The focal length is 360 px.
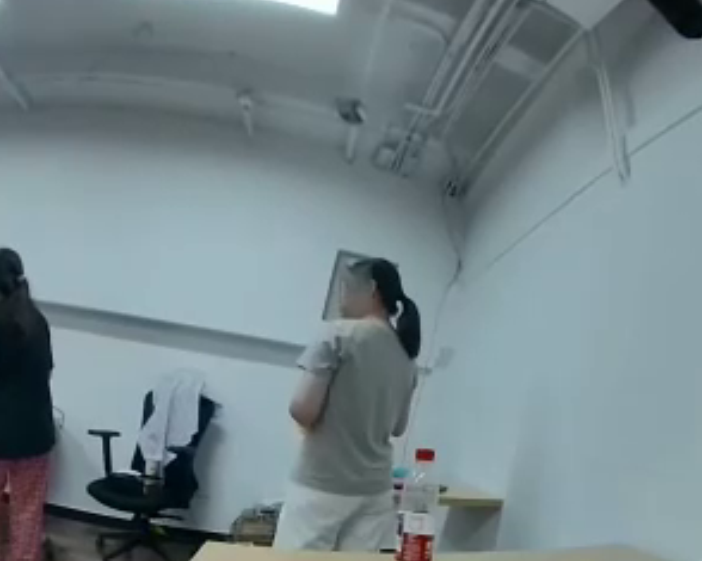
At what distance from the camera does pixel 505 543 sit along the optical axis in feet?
3.824

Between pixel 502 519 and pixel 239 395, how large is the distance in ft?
6.456

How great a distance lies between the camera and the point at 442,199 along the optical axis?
3.158 metres

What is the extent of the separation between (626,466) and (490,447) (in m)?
0.909

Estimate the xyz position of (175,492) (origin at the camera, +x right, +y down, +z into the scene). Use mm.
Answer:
(-1172, 1175, 2049)

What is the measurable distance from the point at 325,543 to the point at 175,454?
5.330 feet

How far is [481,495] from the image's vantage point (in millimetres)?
1401

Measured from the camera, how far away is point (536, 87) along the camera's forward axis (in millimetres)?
2012

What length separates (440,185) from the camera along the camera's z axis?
3184 mm

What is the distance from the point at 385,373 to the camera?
43.42 inches

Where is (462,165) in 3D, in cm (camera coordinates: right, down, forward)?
(82.4, -95.0, 291.5)

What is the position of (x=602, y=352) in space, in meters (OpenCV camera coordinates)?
(0.819, 0.198, 0.987)

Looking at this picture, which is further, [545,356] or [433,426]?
[433,426]

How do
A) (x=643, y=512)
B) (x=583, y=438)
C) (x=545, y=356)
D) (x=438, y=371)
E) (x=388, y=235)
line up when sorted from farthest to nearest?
1. (x=388, y=235)
2. (x=438, y=371)
3. (x=545, y=356)
4. (x=583, y=438)
5. (x=643, y=512)

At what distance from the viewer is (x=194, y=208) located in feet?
9.487

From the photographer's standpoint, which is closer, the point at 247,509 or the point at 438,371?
the point at 247,509

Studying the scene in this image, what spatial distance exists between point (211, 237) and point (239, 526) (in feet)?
6.448

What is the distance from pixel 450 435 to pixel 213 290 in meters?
1.920

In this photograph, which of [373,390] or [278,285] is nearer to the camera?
[373,390]

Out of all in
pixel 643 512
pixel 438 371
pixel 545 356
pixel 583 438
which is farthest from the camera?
pixel 438 371

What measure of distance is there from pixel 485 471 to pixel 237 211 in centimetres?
248.2

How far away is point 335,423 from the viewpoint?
3.418 feet

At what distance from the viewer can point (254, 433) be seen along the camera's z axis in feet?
8.253
